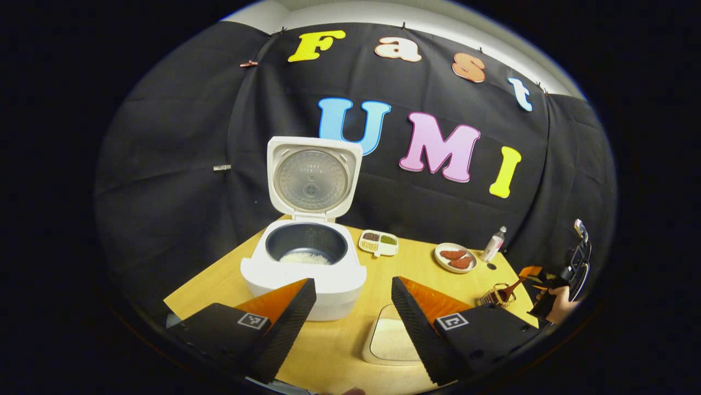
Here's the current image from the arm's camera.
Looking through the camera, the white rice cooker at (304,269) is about 26.6 cm away.
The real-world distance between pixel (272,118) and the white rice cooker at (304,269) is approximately 84.8 cm.
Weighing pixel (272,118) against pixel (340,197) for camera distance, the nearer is pixel (340,197).
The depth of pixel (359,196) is 82.1 cm.
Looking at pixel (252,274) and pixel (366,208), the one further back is pixel (366,208).
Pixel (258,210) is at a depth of 92.5 cm.
